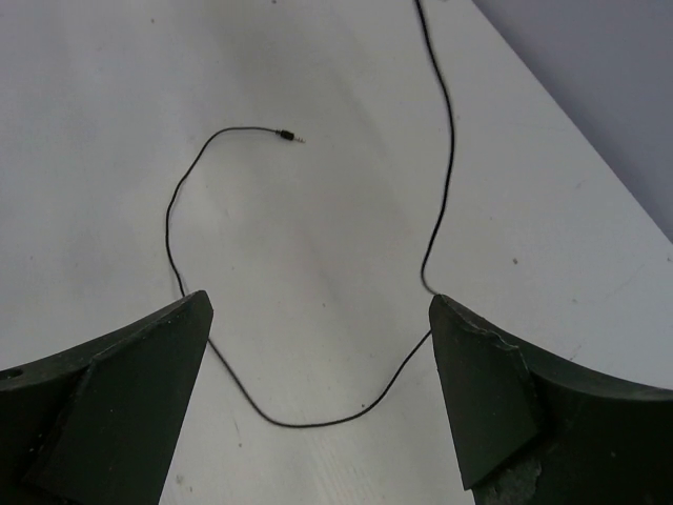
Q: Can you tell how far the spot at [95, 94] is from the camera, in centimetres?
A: 45.2
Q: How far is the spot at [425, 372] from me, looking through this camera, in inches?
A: 14.7
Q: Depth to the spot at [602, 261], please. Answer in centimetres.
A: 46.5
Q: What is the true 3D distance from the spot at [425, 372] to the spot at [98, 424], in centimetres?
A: 32.7
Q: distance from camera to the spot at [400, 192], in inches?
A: 18.1
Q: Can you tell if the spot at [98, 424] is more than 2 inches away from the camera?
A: yes
